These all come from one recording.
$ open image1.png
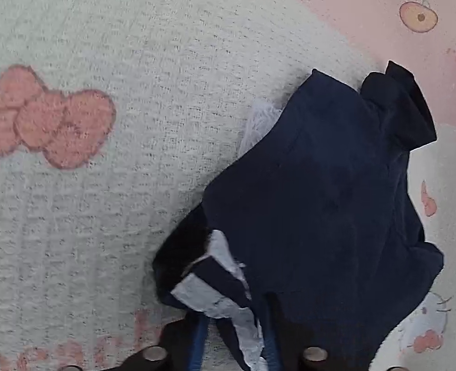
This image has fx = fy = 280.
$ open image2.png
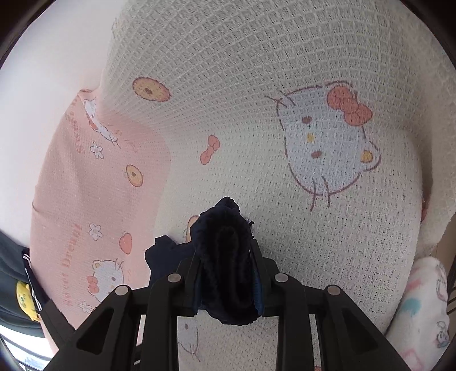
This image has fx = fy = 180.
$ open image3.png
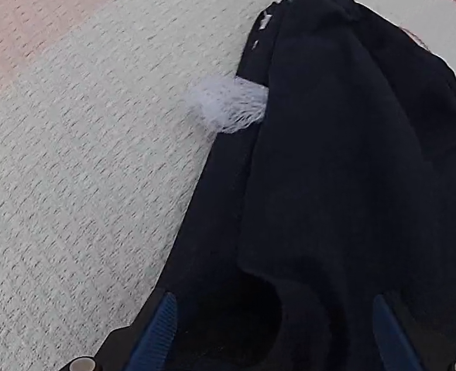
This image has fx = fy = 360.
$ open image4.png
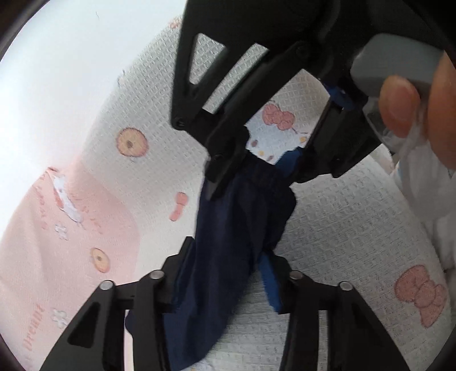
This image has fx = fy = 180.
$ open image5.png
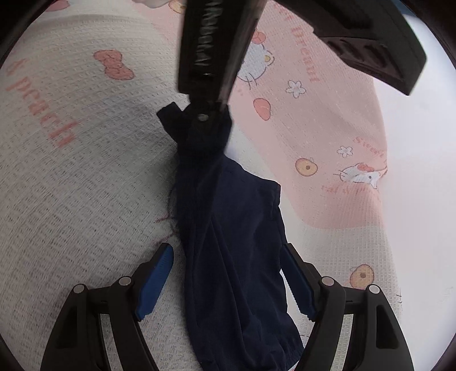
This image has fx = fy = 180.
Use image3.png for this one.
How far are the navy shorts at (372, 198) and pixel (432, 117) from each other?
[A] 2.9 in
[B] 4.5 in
[A] 2.9 in
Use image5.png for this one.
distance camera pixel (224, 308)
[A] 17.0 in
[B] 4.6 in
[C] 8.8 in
[B] 4.6 in
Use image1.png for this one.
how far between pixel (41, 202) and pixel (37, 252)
0.8 in
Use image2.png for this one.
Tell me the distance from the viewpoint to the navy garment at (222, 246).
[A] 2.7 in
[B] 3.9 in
[B] 3.9 in
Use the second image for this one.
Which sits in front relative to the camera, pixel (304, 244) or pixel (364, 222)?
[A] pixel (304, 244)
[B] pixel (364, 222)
[B] pixel (364, 222)
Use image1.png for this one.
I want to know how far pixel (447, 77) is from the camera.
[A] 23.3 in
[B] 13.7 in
[B] 13.7 in
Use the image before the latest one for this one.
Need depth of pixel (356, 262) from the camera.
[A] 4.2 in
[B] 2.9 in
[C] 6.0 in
[A] 4.2 in
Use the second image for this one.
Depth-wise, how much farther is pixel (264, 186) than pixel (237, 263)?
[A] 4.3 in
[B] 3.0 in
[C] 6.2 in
[A] 4.3 in
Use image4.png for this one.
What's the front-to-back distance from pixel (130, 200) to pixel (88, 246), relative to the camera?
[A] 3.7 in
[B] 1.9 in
[B] 1.9 in
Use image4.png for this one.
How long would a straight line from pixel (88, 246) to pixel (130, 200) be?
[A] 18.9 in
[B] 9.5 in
[B] 9.5 in
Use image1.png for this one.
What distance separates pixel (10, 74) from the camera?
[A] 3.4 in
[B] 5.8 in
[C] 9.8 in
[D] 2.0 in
[A] 3.4 in
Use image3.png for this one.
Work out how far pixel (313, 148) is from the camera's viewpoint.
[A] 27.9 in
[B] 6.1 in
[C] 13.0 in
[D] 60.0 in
[B] 6.1 in
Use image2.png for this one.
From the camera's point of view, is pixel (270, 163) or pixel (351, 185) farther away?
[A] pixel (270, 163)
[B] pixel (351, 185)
[A] pixel (270, 163)
